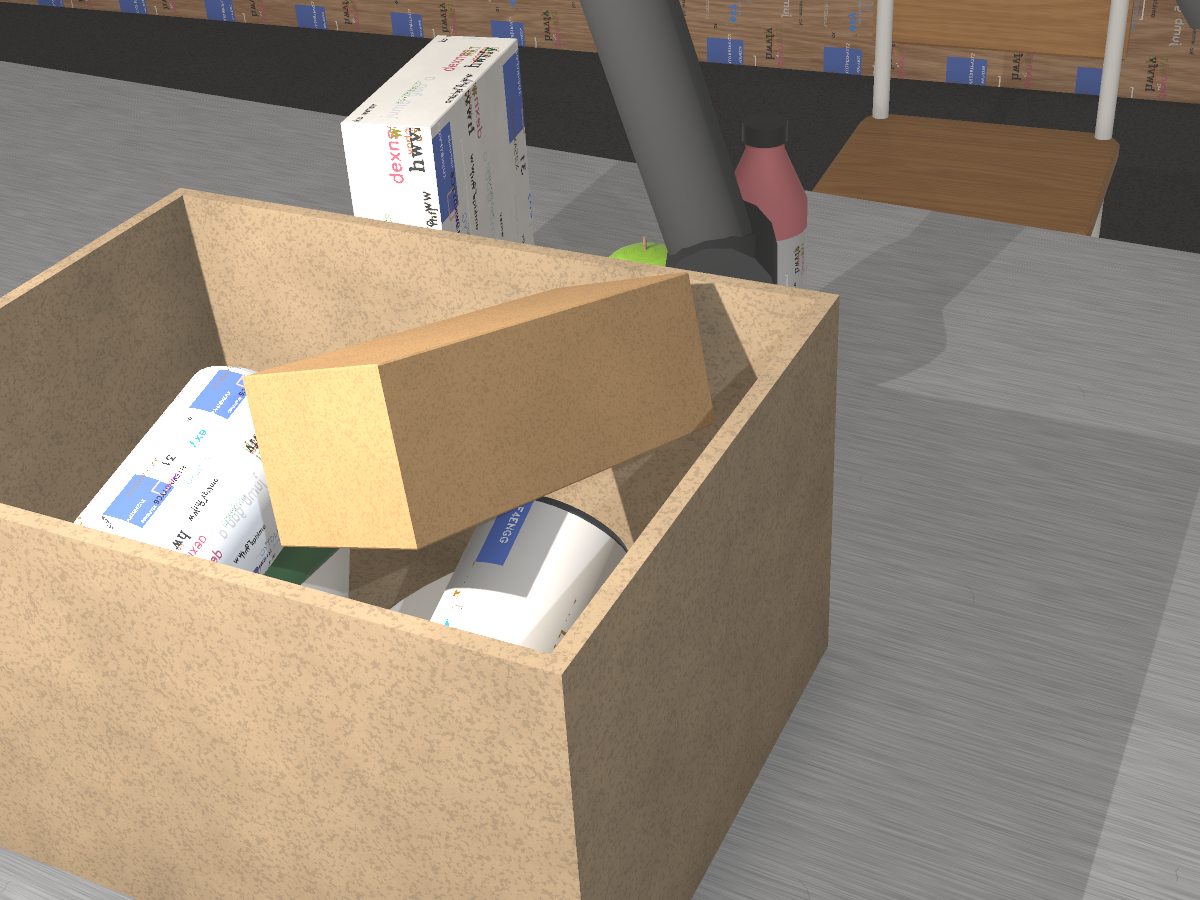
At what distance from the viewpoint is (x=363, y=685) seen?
597 mm

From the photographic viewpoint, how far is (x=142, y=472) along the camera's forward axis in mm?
722

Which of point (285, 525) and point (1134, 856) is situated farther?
point (1134, 856)

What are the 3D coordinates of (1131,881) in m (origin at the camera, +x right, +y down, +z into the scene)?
(0.246, 0.200, 0.736)

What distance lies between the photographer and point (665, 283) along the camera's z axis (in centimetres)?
75.9

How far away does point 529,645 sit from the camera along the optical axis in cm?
67.1

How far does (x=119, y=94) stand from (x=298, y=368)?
1.18 metres

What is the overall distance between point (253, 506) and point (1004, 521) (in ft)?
1.57

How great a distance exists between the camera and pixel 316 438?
65.7cm

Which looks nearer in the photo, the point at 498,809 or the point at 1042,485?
the point at 498,809

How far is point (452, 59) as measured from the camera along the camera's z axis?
3.665 ft

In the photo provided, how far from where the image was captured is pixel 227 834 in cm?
69.3

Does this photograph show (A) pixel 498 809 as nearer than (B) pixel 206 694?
Yes

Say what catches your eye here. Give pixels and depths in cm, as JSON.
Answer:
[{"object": "box", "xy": [477, 412], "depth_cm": 66.2}]

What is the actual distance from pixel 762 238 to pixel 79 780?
526 mm

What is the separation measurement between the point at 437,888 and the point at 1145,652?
1.423 feet

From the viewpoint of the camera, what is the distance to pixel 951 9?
2654 millimetres

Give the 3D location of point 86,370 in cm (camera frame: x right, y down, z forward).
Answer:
(-28.2, -4.4, 87.1)
